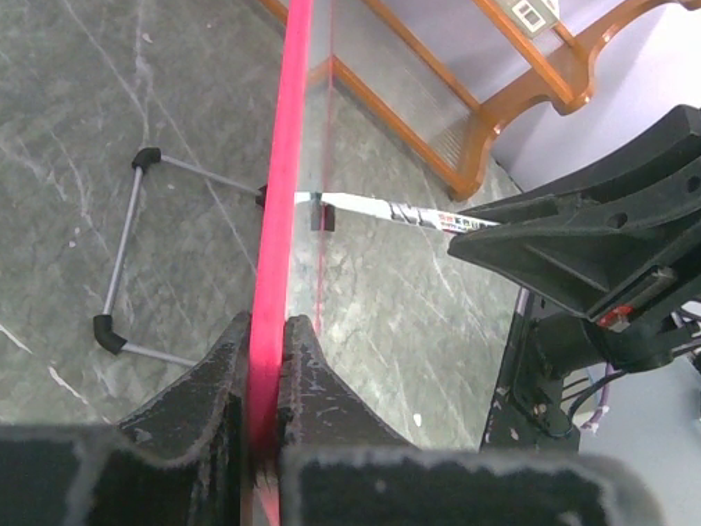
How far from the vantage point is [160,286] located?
39.0 cm

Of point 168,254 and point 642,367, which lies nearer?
point 168,254

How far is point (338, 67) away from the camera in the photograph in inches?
24.11

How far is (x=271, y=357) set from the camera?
0.360 feet

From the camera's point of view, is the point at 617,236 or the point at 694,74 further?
the point at 694,74

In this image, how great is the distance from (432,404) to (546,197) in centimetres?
26.9

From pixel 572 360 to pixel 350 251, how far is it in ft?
0.894

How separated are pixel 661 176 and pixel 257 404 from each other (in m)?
0.253

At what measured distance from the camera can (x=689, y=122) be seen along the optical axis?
27.5 cm

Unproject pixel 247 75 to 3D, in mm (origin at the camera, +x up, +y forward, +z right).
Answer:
(170, 534, -94)

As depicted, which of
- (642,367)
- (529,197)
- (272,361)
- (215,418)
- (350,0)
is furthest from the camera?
(350,0)

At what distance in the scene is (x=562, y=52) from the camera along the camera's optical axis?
683 mm

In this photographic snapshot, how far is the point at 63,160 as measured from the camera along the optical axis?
37.5 centimetres

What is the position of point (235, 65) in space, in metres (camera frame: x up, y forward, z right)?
(0.177, 0.528, -0.104)

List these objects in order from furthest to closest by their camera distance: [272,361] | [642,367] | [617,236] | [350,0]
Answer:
[350,0], [642,367], [617,236], [272,361]

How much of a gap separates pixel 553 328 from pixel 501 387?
0.093m

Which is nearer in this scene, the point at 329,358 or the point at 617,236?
the point at 617,236

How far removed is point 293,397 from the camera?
3.65 inches

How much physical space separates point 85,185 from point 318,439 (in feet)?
1.164

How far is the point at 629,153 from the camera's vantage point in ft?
0.973

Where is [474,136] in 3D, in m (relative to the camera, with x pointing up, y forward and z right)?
(0.152, 0.731, 0.146)

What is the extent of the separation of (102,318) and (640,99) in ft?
2.265

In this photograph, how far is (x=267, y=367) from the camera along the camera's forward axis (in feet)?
0.353
